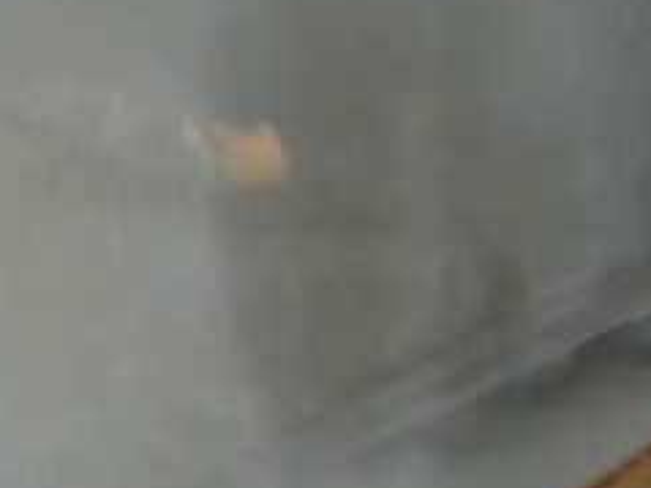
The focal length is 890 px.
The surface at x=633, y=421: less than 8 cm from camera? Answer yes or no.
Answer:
no
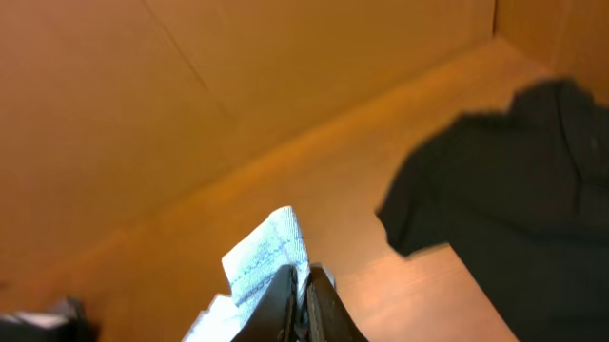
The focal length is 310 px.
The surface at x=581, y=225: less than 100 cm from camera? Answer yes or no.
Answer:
yes
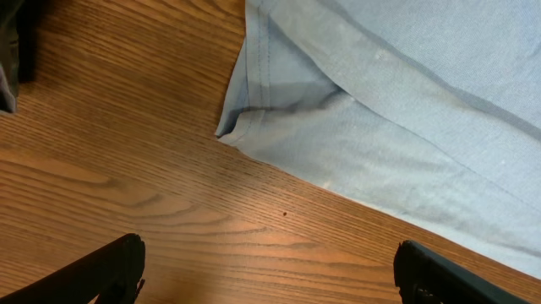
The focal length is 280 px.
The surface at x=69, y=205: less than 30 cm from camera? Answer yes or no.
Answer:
yes
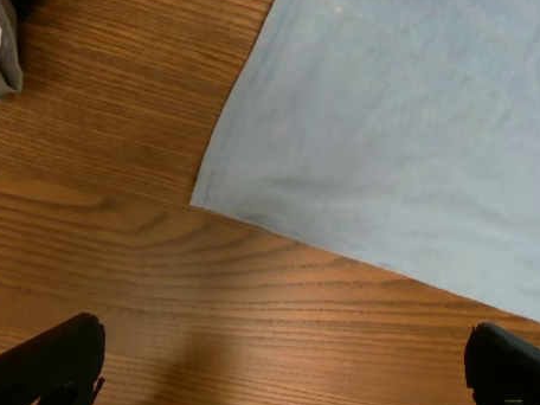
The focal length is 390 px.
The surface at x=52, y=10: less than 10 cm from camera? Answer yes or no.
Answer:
no
